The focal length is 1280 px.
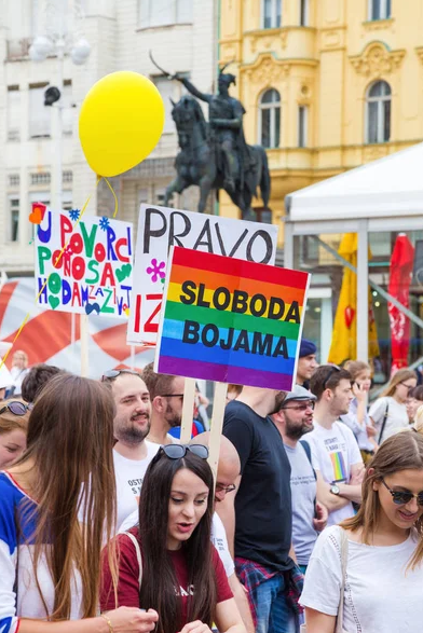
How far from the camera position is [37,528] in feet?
10.1

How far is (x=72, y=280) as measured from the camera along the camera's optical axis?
734 cm

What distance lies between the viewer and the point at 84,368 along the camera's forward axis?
21.3 feet

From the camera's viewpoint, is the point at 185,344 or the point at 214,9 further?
the point at 214,9

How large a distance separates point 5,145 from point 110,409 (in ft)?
121

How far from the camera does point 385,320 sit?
13252mm

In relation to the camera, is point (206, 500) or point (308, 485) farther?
point (308, 485)

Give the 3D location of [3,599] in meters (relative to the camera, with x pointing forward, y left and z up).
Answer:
(3.02, 0.49, -0.67)

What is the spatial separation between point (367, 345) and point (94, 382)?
384 inches

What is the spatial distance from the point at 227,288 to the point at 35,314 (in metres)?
8.72

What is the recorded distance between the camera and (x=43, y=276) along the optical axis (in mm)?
7323

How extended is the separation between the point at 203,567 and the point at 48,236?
12.9 feet

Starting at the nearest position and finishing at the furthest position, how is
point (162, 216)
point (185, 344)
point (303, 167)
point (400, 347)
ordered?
point (185, 344) < point (162, 216) < point (400, 347) < point (303, 167)

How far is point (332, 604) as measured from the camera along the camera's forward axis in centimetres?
374

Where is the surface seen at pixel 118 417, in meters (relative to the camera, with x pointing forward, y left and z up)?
(5.11, 0.37, -0.40)

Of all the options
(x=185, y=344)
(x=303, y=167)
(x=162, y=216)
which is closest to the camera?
(x=185, y=344)

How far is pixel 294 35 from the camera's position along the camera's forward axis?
35.0 metres

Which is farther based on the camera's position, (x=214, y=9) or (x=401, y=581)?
(x=214, y=9)

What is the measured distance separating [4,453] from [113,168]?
11.2 ft

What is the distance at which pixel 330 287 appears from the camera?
14.3 meters

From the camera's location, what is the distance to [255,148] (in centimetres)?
2928

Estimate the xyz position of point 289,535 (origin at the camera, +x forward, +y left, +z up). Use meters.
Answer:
(5.54, -0.34, -0.95)

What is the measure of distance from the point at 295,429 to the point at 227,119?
22975 millimetres
